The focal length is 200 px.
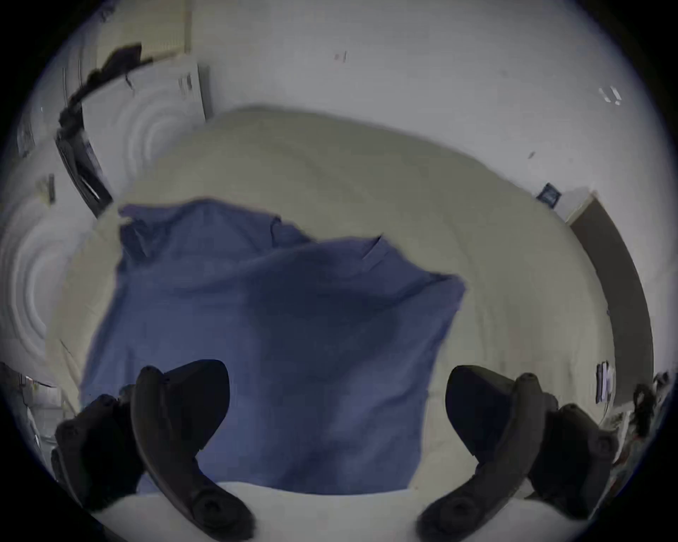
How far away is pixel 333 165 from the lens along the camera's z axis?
40.1 cm

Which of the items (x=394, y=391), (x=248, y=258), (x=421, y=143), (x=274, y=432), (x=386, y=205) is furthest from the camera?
(x=421, y=143)

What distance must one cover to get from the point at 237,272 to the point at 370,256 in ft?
0.581

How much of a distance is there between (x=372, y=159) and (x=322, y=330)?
43.2 centimetres

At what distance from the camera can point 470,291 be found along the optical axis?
283mm

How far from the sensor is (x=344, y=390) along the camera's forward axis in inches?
7.36

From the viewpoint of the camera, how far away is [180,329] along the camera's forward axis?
18.6cm

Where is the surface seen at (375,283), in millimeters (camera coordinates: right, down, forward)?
(47, 15, 257)

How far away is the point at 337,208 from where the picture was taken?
1.074 ft

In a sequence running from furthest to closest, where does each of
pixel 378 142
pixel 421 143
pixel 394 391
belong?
pixel 421 143
pixel 378 142
pixel 394 391

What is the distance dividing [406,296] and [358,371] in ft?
0.380

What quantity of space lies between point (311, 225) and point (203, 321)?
7.95 inches

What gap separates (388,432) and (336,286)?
7.27 inches

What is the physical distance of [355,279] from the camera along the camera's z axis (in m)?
0.256

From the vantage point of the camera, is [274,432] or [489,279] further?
[489,279]

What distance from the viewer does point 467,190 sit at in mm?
466

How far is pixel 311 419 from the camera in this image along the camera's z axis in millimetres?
166

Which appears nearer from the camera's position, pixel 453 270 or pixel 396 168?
pixel 453 270

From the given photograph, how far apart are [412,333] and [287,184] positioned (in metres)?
0.326

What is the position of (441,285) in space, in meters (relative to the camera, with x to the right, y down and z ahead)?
(0.148, 0.020, 0.268)

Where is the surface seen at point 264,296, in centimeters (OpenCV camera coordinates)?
(-8.9, 2.9, 22.5)

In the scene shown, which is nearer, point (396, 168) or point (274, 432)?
point (274, 432)

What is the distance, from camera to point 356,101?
0.633m
